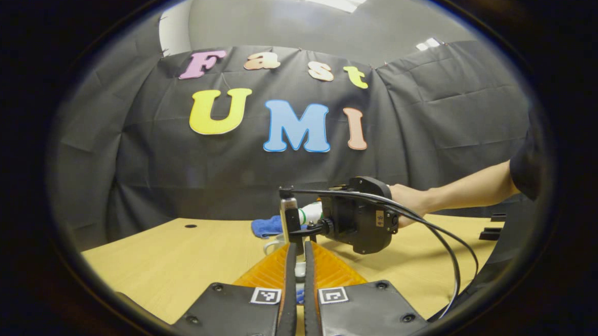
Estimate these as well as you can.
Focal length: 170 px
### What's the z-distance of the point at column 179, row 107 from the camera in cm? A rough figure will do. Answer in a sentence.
It's about 70 cm away.

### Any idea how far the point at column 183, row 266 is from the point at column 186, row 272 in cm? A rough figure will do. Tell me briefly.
About 3 cm apart.

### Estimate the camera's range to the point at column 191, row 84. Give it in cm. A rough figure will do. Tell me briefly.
Around 74 cm.

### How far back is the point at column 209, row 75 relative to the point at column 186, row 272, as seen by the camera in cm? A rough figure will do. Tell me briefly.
Something like 56 cm.

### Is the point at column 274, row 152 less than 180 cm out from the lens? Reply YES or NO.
YES.

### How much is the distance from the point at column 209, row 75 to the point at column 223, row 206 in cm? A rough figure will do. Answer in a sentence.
My estimate is 90 cm.

